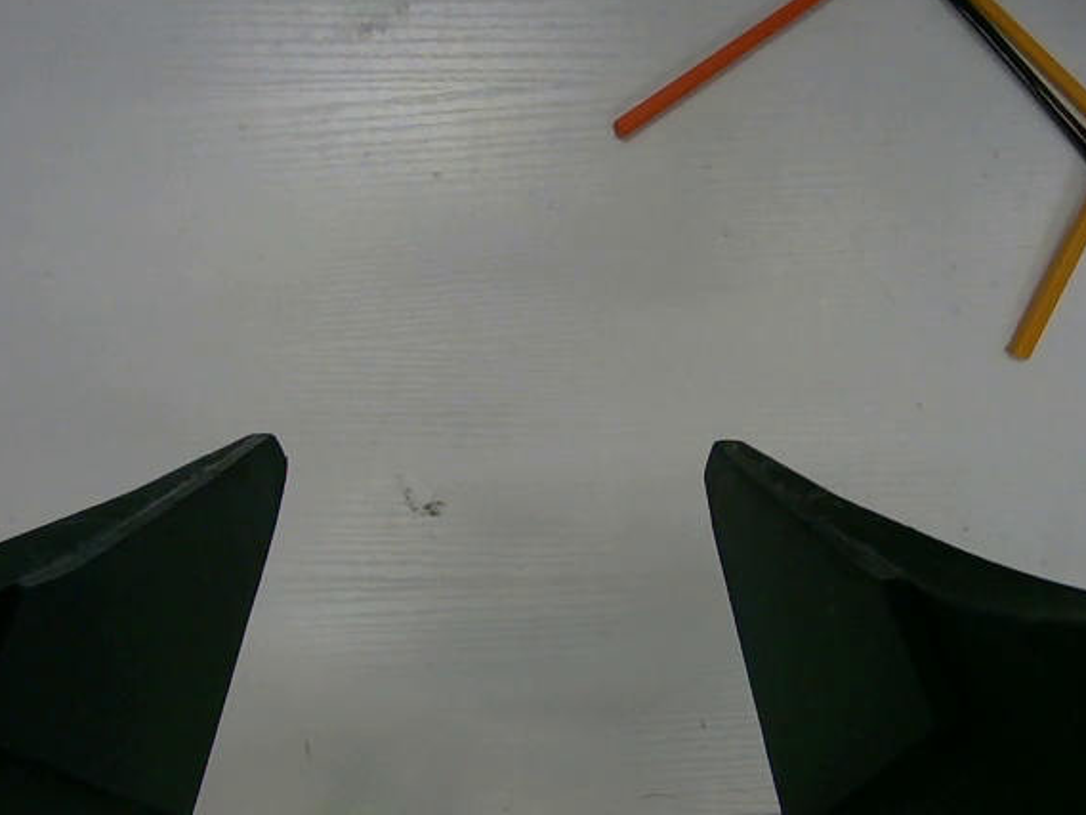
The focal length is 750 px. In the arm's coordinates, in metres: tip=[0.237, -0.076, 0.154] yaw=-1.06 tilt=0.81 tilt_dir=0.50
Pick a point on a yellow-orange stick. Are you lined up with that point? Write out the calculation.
Yellow-orange stick: at (1073, 243)
Going straight down, the gripper lands at: (501, 386)
Error right in the image ≈ 0.216 m
Error up in the image ≈ 0.057 m
Image right, in the arm's axes = (cos(yaw), sin(yaw)) = (cos(-1.06), sin(-1.06)) = (0.489, -0.872)
Image up, in the arm's axes = (-sin(yaw), cos(yaw)) = (0.872, 0.489)
Move = error right * image right + error up * image up = 0.216 * (0.489, -0.872) + 0.057 * (0.872, 0.489) = (0.155, -0.160) m
Target = tip + move = (0.237, -0.076) + (0.155, -0.160) = (0.392, -0.236) m
Length of the move = sqrt(0.155^2 + (-0.160)^2) = 0.223 m
Lined up (within 0.02 m)? 0.223 >= 0.02, so no
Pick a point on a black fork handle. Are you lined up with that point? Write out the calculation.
Black fork handle: at (1008, 54)
Going straight down, the gripper lands at: (501, 386)
Error right in the image ≈ 0.187 m
Error up in the image ≈ 0.125 m
Image right, in the arm's axes = (cos(yaw), sin(yaw)) = (cos(-1.06), sin(-1.06)) = (0.489, -0.872)
Image up, in the arm's axes = (-sin(yaw), cos(yaw)) = (0.872, 0.489)
Move = error right * image right + error up * image up = 0.187 * (0.489, -0.872) + 0.125 * (0.872, 0.489) = (0.200, -0.102) m
Target = tip + move = (0.237, -0.076) + (0.200, -0.102) = (0.437, -0.178) m
Length of the move = sqrt(0.200^2 + (-0.102)^2) = 0.225 m
Lined up (within 0.02 m)? 0.225 >= 0.02, so no
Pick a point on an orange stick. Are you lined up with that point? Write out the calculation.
Orange stick: at (777, 23)
Going straight down, the gripper lands at: (501, 386)
Error right in the image ≈ 0.101 m
Error up in the image ≈ 0.136 m
Image right, in the arm's axes = (cos(yaw), sin(yaw)) = (cos(-1.06), sin(-1.06)) = (0.489, -0.872)
Image up, in the arm's axes = (-sin(yaw), cos(yaw)) = (0.872, 0.489)
Move = error right * image right + error up * image up = 0.101 * (0.489, -0.872) + 0.136 * (0.872, 0.489) = (0.168, -0.022) m
Target = tip + move = (0.237, -0.076) + (0.168, -0.022) = (0.405, -0.098) m
Length of the move = sqrt(0.168^2 + (-0.022)^2) = 0.169 m
Lined up (within 0.02 m)? 0.169 >= 0.02, so no
